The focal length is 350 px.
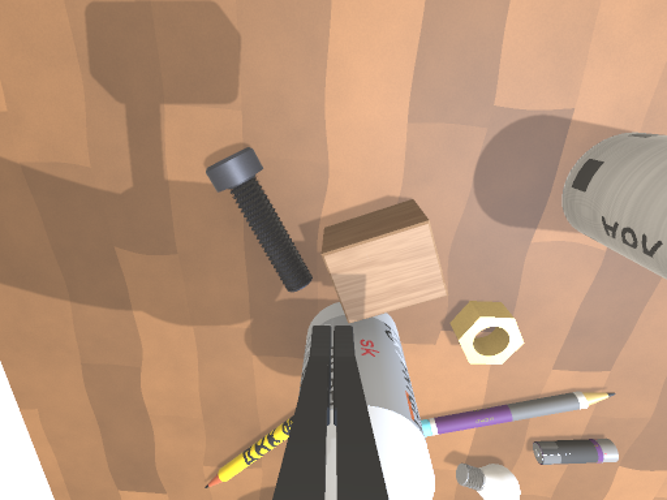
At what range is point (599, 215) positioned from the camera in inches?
6.04

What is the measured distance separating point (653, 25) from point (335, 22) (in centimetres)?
13.8

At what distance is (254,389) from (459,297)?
14.6cm

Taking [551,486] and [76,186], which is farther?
[551,486]

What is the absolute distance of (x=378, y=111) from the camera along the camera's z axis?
0.169 m

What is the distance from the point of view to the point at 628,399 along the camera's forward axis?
0.236m

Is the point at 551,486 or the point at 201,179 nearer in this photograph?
the point at 201,179

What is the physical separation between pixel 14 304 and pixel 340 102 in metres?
0.226

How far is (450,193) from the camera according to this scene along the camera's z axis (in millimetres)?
183

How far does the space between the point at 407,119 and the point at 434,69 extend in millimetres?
24

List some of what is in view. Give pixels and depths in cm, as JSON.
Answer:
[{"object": "battery", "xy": [575, 451], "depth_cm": 23.9}, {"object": "bulb", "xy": [489, 481], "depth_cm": 24.2}, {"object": "pen", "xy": [253, 453], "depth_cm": 24.8}, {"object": "bolt", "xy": [261, 215], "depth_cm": 17.1}, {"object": "nut", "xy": [491, 343], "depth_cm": 21.1}, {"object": "bottle", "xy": [383, 406], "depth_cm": 13.8}]

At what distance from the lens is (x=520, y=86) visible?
0.163 m

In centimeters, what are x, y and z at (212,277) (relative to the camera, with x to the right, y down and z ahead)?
(-7.0, 1.6, 20.5)

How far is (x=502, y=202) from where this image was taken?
0.185 m

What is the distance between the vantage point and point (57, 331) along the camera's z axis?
221 millimetres

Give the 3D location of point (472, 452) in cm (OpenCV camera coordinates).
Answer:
(10.1, 14.8, 25.7)

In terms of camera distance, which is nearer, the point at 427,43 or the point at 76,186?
the point at 427,43

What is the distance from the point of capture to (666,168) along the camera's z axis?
129mm
